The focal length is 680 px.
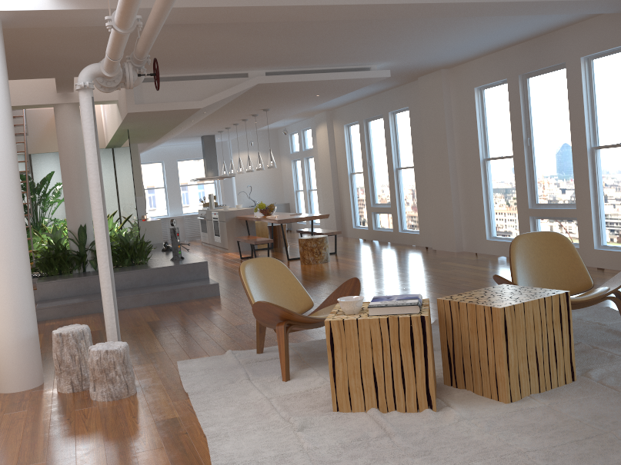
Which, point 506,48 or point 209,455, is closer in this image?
point 209,455

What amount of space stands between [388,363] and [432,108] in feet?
24.1

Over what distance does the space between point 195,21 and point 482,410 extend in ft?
11.9

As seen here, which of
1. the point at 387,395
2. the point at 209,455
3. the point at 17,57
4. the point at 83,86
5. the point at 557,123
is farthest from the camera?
the point at 557,123

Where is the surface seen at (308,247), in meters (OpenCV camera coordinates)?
(-0.03, 0.23, 10.37)

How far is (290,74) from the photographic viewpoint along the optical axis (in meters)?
8.67

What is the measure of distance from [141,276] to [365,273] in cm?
288

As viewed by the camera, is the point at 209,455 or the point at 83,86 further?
the point at 83,86

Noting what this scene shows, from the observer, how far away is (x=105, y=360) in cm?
431

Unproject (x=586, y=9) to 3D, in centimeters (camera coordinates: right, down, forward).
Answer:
(260, -210, 651)

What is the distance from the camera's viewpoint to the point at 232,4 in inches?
199

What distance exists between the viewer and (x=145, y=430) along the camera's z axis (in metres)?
3.74

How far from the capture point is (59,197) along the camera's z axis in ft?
41.9

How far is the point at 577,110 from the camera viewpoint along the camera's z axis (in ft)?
25.4

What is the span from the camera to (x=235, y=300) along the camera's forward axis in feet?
25.5

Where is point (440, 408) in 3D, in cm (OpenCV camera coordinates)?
(69, 94, 368)

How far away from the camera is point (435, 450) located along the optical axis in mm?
3142

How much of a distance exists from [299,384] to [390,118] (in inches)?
332

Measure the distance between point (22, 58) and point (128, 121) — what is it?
2364mm

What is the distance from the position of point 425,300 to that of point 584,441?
1.19 m

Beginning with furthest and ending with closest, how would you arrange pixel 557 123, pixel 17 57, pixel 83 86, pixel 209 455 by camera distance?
pixel 557 123 → pixel 17 57 → pixel 83 86 → pixel 209 455

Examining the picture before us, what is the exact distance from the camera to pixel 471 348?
12.6 feet

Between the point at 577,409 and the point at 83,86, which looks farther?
the point at 83,86
